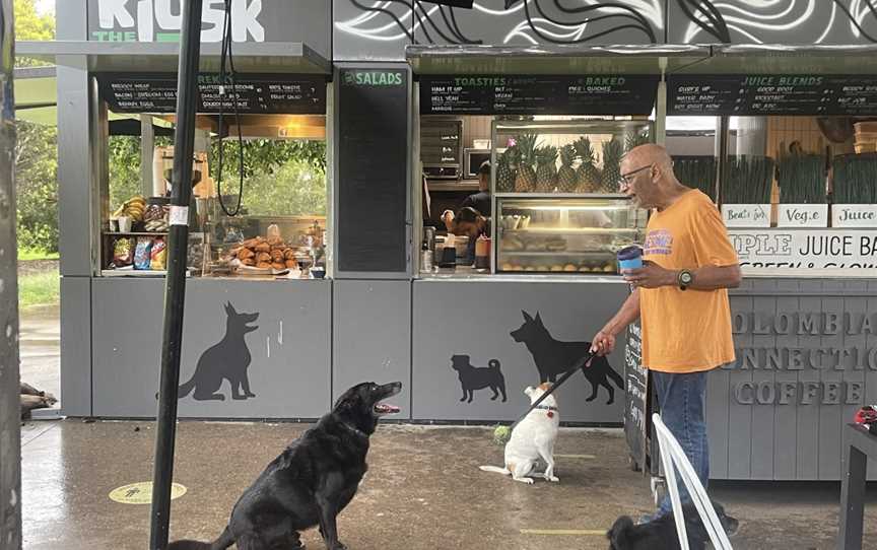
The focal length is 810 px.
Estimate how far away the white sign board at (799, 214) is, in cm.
617.2
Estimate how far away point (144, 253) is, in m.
6.723
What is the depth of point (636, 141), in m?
6.719
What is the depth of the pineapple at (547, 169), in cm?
674.6
